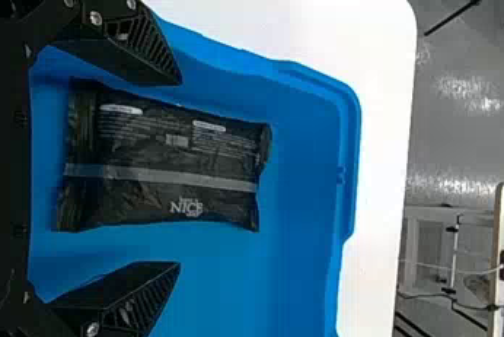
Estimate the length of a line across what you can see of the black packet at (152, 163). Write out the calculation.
Actual span: about 13.1 cm
Endpoints: (67, 155), (260, 175)
Span in pixels = sqrt((260 - 67)^2 + (175 - 155)^2) = 194 px
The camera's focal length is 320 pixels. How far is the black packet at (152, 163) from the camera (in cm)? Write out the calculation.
Distance = focal length * actual span / span in pixels = 320 * 13.1 / 194 = 21.6 cm
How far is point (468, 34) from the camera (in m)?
2.210
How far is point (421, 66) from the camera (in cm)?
186.5
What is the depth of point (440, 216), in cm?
105.4
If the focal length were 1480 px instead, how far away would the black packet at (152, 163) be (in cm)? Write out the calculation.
Distance = focal length * actual span / span in pixels = 1480 * 13.1 / 194 = 99.9 cm
